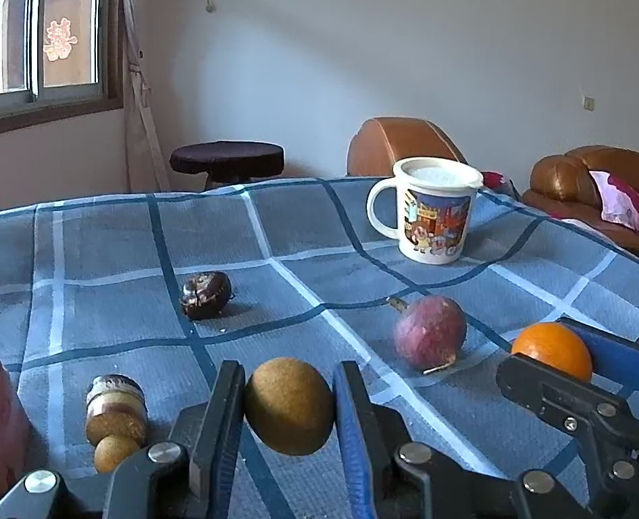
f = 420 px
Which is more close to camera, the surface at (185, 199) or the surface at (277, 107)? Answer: Comparing how far the surface at (185, 199) and the surface at (277, 107) are from the camera, the nearer is the surface at (185, 199).
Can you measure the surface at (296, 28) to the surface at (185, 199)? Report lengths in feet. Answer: The straight-line distance between the surface at (296, 28) and the surface at (185, 199) is 7.3 feet.
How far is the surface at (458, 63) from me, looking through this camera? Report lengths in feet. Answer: Measured from the camera, the surface at (458, 63) is 7.4 feet away.
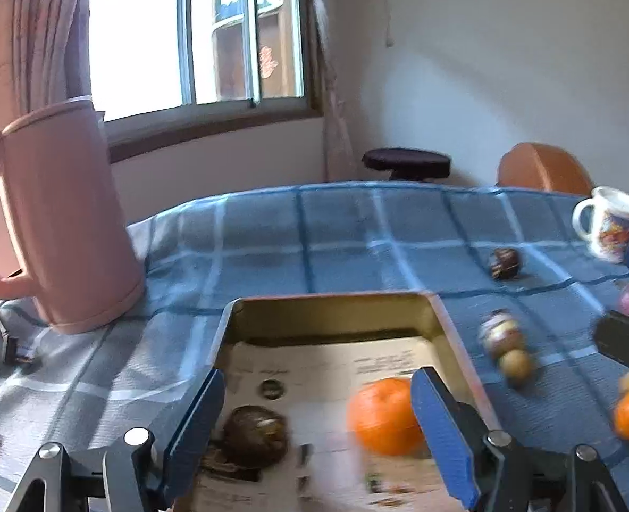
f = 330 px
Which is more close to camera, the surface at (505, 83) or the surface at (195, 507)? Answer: Comparing how far the surface at (505, 83) and the surface at (195, 507) are from the camera, the nearer is the surface at (195, 507).
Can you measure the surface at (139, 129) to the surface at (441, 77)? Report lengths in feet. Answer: The straight-line distance between the surface at (139, 129) and the surface at (441, 77) is 7.0 feet.
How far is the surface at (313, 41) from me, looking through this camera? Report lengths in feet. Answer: Measured from the camera, the surface at (313, 41) is 6.7 feet away.
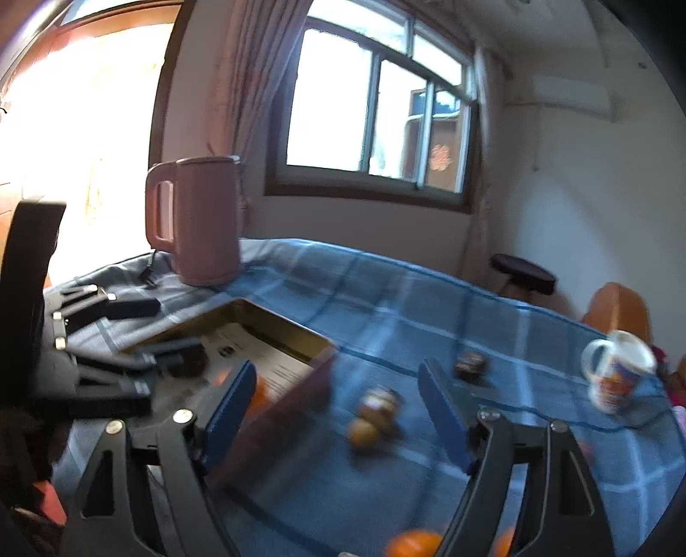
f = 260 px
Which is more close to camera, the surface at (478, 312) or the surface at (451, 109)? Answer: Comparing how far the surface at (478, 312) and the surface at (451, 109) are from the camera, the nearer is the surface at (478, 312).
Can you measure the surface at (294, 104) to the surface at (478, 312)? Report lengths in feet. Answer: The straight-line distance between the surface at (294, 104) and the surface at (478, 312) is 4.2 feet.
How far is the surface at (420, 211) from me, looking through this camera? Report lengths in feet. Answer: Measured from the camera, the surface at (420, 211) is 5.8 feet away.
